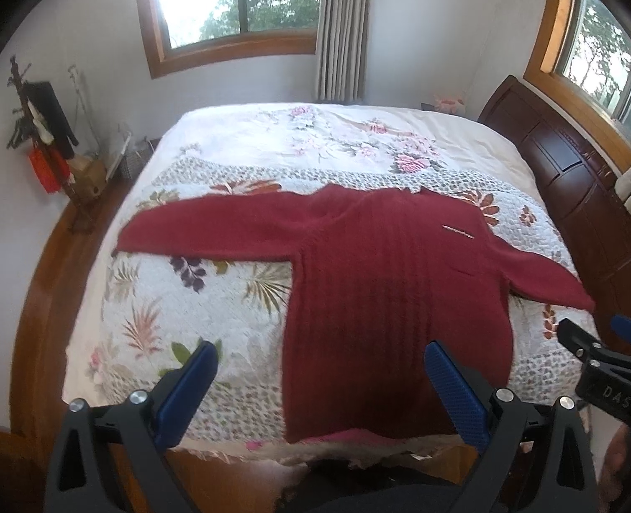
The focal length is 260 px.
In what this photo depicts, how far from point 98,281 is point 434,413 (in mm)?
769

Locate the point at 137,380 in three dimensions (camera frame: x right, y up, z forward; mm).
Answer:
(-335, -226, 355)

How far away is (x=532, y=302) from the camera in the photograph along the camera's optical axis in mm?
492

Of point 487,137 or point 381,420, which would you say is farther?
point 487,137

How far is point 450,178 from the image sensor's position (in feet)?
2.226

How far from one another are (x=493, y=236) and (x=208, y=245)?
0.680m

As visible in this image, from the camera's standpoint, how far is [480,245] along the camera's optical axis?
500 millimetres

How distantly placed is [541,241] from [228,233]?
0.839 m

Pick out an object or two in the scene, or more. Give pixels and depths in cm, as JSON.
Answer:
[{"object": "bed", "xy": [254, 159], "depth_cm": 103.1}, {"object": "dark red knitted sweater", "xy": [388, 284], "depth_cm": 42.8}]

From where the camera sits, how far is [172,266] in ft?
1.426

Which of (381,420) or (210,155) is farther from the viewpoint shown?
(210,155)

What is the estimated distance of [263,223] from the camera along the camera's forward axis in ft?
1.656

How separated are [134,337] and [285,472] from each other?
977mm

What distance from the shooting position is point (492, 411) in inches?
2.43

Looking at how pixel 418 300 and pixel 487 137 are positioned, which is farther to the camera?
pixel 487 137

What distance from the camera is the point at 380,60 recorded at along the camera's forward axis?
58.93 inches

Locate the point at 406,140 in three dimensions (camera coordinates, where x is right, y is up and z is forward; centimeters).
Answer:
(43.1, 55.8, 108.9)

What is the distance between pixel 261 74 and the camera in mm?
1642
